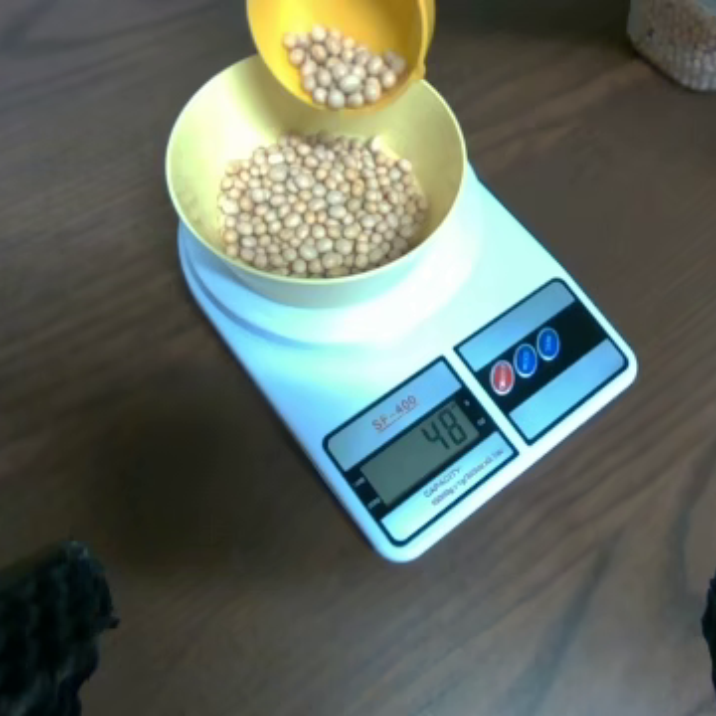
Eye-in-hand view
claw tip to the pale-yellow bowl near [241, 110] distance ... 0.247 m
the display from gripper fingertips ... 0.183 m
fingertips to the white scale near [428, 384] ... 0.192 m
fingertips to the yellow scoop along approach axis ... 0.233 m
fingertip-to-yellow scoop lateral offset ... Left 0.009 m
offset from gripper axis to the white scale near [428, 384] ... Right 0.007 m, then down 0.064 m
